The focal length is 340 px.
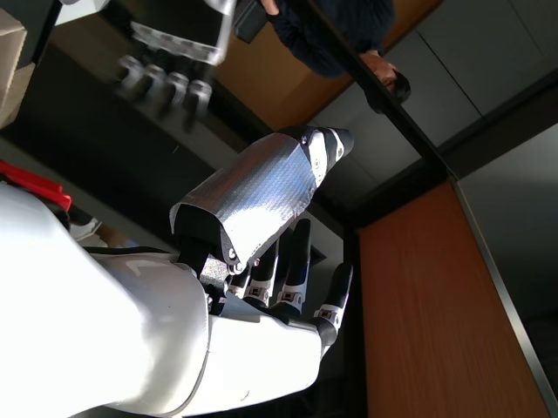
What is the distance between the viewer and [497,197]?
2053 millimetres

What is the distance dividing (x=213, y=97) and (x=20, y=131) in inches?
101.58

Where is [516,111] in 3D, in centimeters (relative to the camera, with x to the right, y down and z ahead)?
(137.1, -57.8, 197.5)

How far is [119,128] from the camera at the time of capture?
2396mm

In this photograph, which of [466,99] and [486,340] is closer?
[486,340]

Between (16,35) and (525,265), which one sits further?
(525,265)

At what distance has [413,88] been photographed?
2.044m

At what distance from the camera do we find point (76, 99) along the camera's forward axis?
7.614ft

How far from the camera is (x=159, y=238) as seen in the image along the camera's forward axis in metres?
2.988

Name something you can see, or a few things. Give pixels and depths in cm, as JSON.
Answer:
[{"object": "person", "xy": [368, 24], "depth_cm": 148.3}]

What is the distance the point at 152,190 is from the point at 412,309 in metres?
2.469

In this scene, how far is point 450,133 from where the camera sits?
7.137 feet

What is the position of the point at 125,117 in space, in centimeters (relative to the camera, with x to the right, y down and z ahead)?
(-105.4, -63.7, 230.9)

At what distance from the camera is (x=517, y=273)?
240.8cm

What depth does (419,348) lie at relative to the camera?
586 millimetres

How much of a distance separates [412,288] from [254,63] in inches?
81.26

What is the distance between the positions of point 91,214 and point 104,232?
3.329 ft

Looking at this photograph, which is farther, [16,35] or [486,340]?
[486,340]
